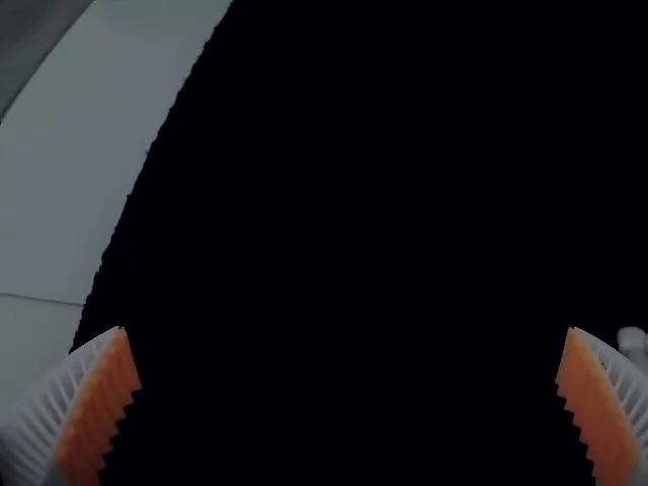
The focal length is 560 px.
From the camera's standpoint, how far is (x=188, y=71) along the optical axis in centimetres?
39.7

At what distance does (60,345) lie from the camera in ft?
0.878

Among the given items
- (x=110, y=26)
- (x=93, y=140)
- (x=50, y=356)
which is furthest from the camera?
(x=110, y=26)

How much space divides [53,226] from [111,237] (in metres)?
0.070

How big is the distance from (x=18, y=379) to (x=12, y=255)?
0.310 ft

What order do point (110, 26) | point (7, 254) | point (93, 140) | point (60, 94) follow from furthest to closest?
point (110, 26) > point (60, 94) > point (93, 140) > point (7, 254)

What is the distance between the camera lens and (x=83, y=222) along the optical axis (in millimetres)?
317

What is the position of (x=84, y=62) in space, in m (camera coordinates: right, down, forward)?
(-0.250, -0.177, 0.432)

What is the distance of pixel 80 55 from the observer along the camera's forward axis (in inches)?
17.40

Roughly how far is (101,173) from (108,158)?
0.014m

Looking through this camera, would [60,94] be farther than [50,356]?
Yes

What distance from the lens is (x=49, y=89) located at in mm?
415

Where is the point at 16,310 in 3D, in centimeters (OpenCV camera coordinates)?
(-20.8, 3.5, 28.3)

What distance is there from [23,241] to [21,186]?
5.8 centimetres

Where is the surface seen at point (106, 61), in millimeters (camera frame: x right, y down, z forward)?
(-220, -171, 425)

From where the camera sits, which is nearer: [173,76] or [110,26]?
[173,76]

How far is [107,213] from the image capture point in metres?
0.319

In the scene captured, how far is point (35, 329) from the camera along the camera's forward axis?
0.900 feet

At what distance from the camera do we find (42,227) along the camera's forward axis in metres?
0.318

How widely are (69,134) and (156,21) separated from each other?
0.156m

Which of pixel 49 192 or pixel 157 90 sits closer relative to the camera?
pixel 49 192

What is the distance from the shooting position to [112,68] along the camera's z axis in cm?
41.6

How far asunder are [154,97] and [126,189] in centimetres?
9.3
